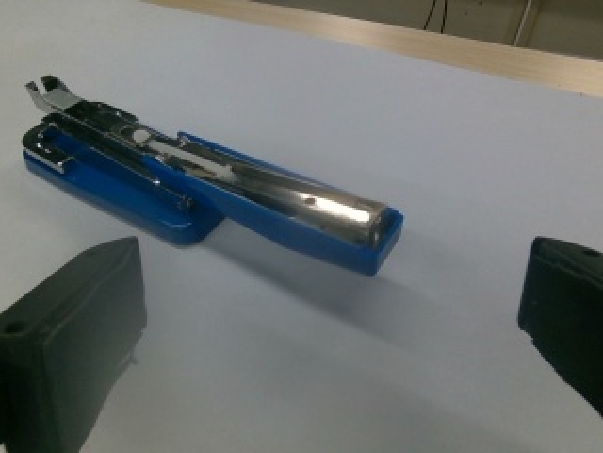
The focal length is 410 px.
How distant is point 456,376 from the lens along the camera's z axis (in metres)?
0.140

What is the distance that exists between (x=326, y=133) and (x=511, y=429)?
0.171m

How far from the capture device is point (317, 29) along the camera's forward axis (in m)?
0.399

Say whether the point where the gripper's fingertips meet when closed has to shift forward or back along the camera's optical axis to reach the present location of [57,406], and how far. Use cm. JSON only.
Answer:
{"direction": "back", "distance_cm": 5.4}

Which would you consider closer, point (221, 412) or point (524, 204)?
point (221, 412)

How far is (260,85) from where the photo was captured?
0.282m

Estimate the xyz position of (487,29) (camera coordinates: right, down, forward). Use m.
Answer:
(0.565, -0.600, 1.251)

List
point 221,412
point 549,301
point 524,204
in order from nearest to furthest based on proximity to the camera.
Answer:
point 549,301, point 221,412, point 524,204

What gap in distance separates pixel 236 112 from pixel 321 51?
3.94 inches

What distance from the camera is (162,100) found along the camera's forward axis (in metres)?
0.274

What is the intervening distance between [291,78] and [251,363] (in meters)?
0.209

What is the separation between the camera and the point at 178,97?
0.908 ft

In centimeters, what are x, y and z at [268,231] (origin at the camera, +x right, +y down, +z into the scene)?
(-1.3, 0.2, 15.9)

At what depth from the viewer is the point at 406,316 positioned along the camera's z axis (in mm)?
156

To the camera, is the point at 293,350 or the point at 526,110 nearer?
the point at 293,350

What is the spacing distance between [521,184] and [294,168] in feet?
0.373

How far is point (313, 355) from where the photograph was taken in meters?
0.147

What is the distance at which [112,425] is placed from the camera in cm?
13.3

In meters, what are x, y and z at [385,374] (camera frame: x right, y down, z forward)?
(0.029, 0.051, 0.141)

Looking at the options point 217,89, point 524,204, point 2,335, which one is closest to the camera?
point 2,335

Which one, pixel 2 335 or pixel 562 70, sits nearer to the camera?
pixel 2 335

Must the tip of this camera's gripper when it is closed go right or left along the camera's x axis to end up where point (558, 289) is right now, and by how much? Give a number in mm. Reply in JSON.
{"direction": "right", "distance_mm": 45}

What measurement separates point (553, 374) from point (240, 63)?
0.904 ft

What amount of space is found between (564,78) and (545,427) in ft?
0.933

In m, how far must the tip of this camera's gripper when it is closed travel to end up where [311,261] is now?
0.064

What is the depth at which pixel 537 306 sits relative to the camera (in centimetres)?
8.7

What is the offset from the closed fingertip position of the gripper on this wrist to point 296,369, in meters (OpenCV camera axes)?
(-0.008, 0.042, 0.031)
